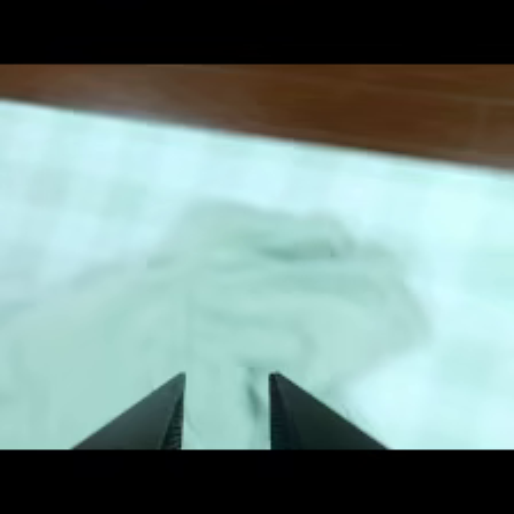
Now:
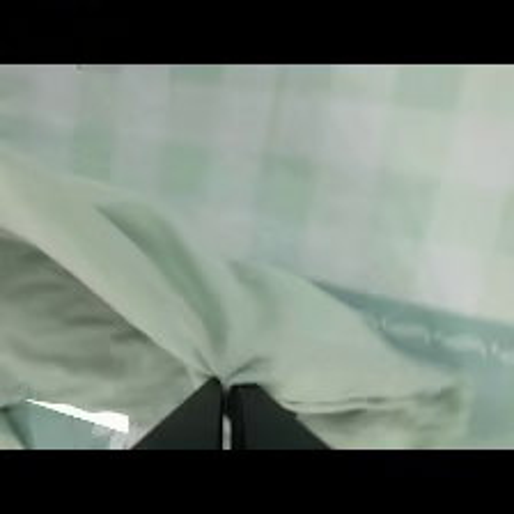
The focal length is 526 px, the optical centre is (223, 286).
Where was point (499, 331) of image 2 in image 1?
out of view
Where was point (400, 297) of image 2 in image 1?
out of view
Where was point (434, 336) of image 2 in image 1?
out of view
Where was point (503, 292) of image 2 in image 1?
out of view
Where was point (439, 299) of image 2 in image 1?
out of view
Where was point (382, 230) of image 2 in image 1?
out of view
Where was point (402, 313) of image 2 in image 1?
out of view
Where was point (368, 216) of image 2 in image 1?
out of view
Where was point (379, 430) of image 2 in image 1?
out of view
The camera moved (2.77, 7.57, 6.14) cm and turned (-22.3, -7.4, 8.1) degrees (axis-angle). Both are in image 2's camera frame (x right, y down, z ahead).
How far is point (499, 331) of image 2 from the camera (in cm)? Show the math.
In image 1: out of view, so can't triangulate
Depth by eye ≈ 34.3 cm
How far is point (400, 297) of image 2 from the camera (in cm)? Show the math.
In image 1: out of view, so can't triangulate
Depth by eye ≈ 36.3 cm
